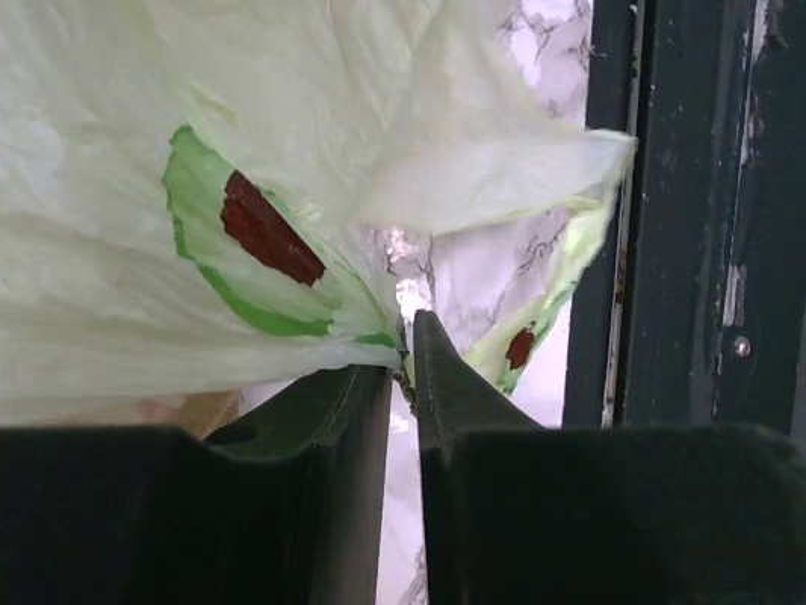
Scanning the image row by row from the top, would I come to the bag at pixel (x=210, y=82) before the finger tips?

Yes

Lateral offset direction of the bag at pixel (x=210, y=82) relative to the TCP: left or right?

Left

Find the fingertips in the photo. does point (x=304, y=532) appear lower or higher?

Lower

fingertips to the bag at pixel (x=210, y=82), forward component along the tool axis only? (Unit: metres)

Roughly 0.118 m

